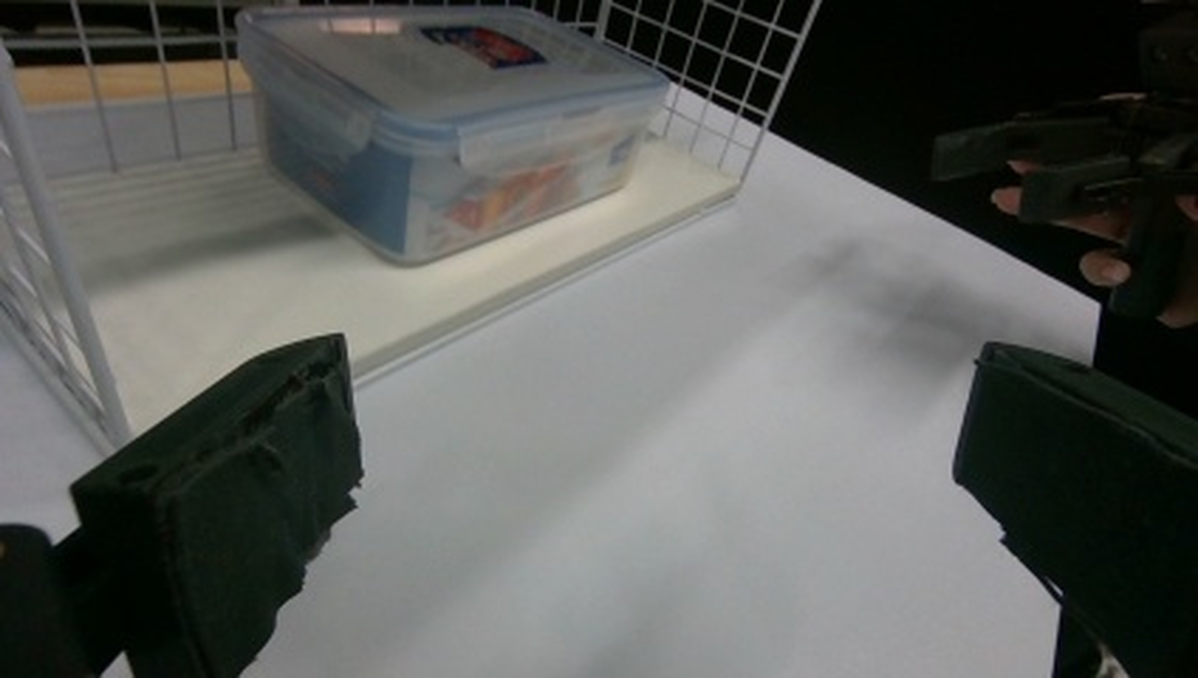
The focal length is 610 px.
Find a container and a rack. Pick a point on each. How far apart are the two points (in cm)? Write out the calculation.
Container: at (456, 120), depth ≈ 23.4 cm
Rack: at (176, 266), depth ≈ 23.2 cm
Gap in the image plane ≈ 12.1 cm
Depth gap = 23.4 - 23.2 = 0.2 cm
Distance = sqrt(gap in the image plane^2 + depth gap^2) = sqrt(12.1^2 + 0.2^2) = 12.1 cm
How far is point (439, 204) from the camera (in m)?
0.255
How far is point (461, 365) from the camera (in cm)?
25.1
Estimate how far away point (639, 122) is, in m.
0.339
